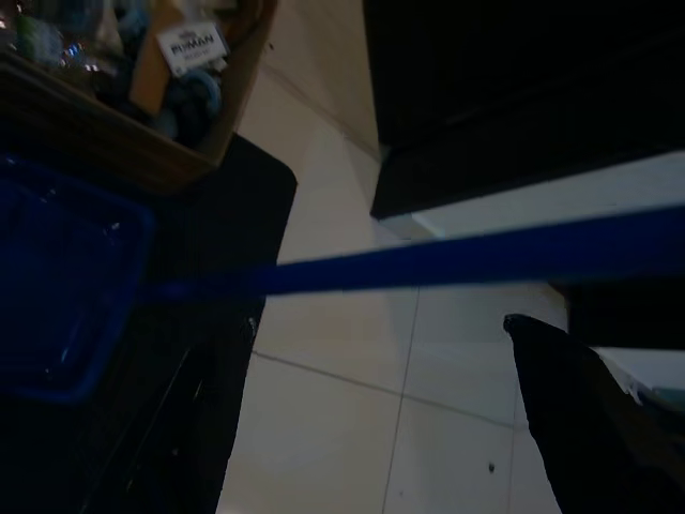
Q: Please compare the spot at pixel (215, 116) and the spot at pixel (439, 189) and say which is nearer to the camera. Tell me briefly.
A: The spot at pixel (215, 116) is closer.
Q: Please compare the spot at pixel (353, 209) and the spot at pixel (57, 47) and say which is nearer to the camera. Tell me briefly.
A: The spot at pixel (57, 47) is closer.
Q: Please compare the spot at pixel (352, 388) and the spot at pixel (109, 121) and say which is nearer to the camera. Tell me briefly.
A: The spot at pixel (109, 121) is closer.
Q: Estimate the distance from the camera to the spot at pixel (386, 205). Tell me briefly.
A: That's 92.2 centimetres.
Q: How far is it from the spot at pixel (215, 116) over to the spot at pixel (439, 189)? Tell me briefly.
A: Roughly 45.3 centimetres in a straight line.
Q: how far apart the spot at pixel (386, 205) and the spot at pixel (352, 388)
Tell me briefly.
A: Estimated: 38.7 centimetres.
